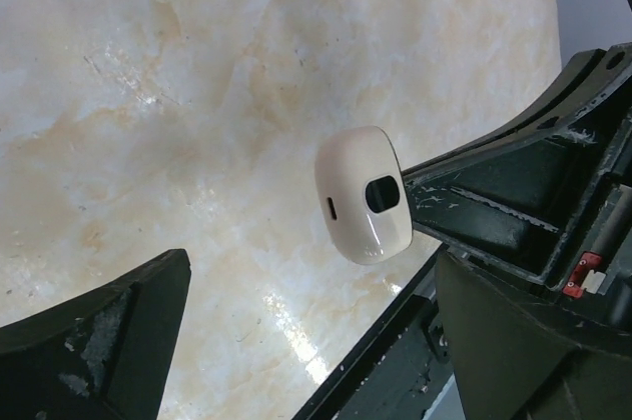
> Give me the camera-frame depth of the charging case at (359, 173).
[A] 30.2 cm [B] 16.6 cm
[B]
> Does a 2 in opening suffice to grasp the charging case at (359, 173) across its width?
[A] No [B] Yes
[B]
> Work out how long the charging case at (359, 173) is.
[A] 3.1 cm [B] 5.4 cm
[B]
